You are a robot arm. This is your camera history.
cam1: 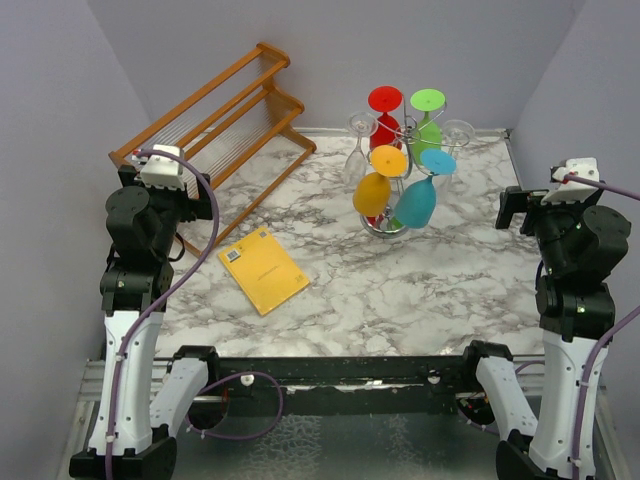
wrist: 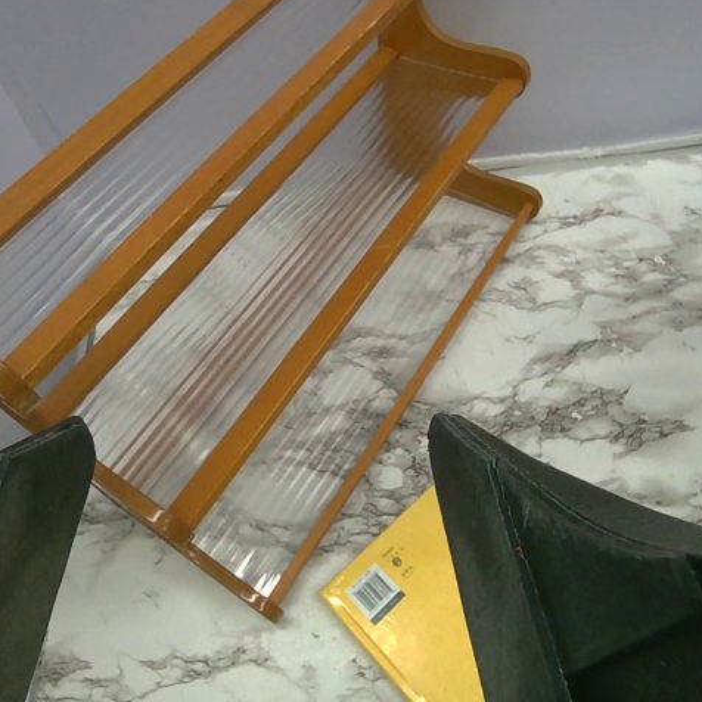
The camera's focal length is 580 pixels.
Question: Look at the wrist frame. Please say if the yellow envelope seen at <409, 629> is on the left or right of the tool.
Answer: Right, no doubt.

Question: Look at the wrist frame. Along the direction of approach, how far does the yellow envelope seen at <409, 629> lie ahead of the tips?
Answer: Approximately 3.4 centimetres.

